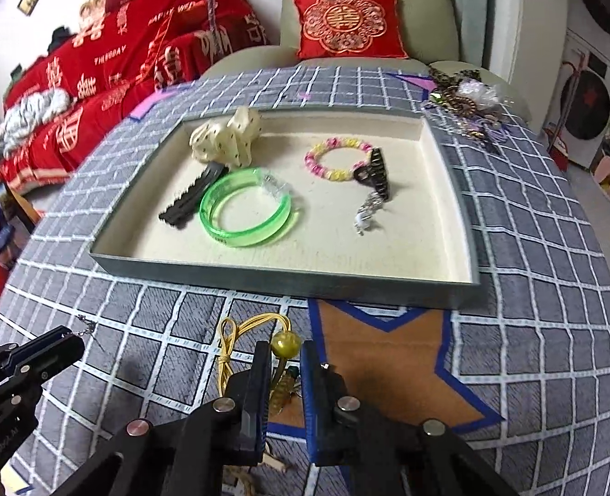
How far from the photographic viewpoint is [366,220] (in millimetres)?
215

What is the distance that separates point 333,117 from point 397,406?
0.912 feet

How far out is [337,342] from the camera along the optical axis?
0.543ft

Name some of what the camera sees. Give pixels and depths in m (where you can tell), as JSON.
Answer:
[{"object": "yellow cord ornament", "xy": [245, 327]}, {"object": "green bangle", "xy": [245, 212]}, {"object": "black hair clip", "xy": [190, 199], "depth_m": 0.244}, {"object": "cream dotted bow", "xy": [227, 141], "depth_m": 0.242}, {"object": "rope ring", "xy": [245, 494]}, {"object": "grey tray", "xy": [282, 281], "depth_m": 0.170}]

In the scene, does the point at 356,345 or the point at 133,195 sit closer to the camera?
the point at 356,345

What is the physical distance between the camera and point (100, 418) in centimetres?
13.6

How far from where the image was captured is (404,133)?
28.5cm

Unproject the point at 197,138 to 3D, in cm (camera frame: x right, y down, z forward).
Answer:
(-9.9, -10.5, 23.8)

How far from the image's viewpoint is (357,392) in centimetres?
14.6

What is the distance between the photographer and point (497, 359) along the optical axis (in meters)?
0.146

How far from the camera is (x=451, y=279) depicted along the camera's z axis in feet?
0.598

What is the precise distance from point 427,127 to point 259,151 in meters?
0.180

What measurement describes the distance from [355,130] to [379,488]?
31.5cm

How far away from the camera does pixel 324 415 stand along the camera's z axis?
0.217ft

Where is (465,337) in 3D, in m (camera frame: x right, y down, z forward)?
(0.108, 0.055, 0.158)

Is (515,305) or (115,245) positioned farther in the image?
(115,245)

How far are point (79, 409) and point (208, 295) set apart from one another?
14.7 cm

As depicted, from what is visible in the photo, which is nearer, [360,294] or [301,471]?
[301,471]
